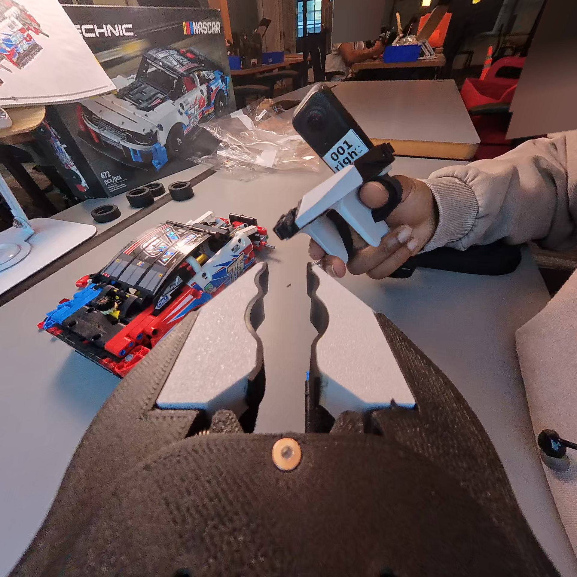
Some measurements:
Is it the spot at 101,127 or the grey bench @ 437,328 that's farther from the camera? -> the spot at 101,127
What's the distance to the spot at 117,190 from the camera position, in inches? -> 19.8 inches
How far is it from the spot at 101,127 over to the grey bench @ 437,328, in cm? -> 62.6 centimetres
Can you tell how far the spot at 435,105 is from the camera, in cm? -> 82.5 centimetres
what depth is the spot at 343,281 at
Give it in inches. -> 11.7 inches
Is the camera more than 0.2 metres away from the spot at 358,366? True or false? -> false
